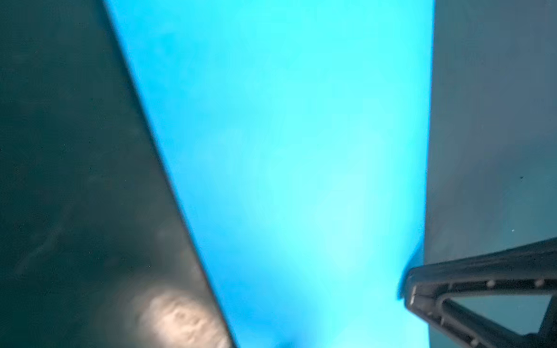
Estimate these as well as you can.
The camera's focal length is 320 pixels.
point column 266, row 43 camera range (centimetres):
8.1
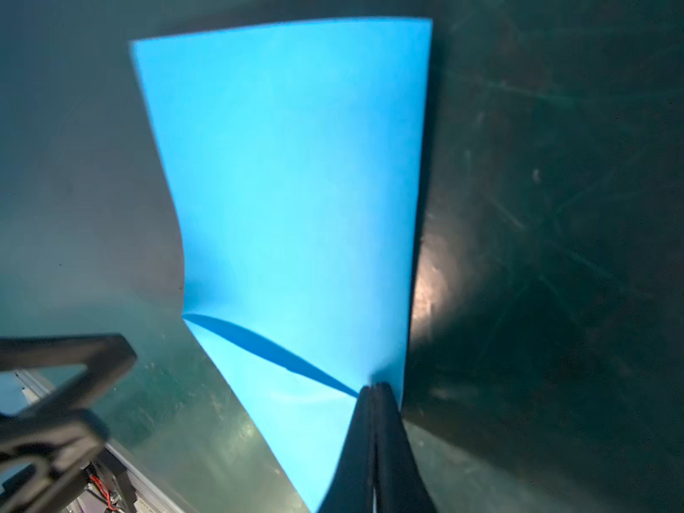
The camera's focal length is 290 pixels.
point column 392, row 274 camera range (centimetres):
7.8
